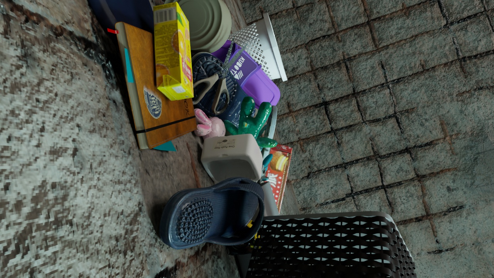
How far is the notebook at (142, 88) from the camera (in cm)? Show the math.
Edges: (121, 21), (155, 147)
Real size parallel to the image plane ≈ 20.3 cm
Size in the image = √((155 - 121)² + (147 - 21)²) = 131 px
Focal length ≈ 350 px
Distance = focal length × real size / size in the image = 350 × 20.3 / 131 = 54.2 cm
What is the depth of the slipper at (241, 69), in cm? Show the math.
Edges: (223, 44), (276, 105)
Real size parallel to the image plane ≈ 20.2 cm
Size in the image = √((276 - 223)² + (105 - 44)²) = 81 px
Distance = focal length × real size / size in the image = 350 × 20.2 / 81 = 87.3 cm
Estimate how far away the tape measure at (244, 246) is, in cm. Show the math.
Edges: (254, 222), (227, 251)
Real size parallel to the image plane ≈ 7.6 cm
Size in the image = √((254 - 227)² + (251 - 222)²) = 40 px
Distance = focal length × real size / size in the image = 350 × 7.6 / 40 = 66.5 cm
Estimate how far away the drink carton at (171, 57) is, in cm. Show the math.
Edges: (169, 3), (175, 100)
Real size parallel to the image plane ≈ 14.7 cm
Size in the image = √((175 - 169)² + (100 - 3)²) = 97 px
Distance = focal length × real size / size in the image = 350 × 14.7 / 97 = 53.0 cm
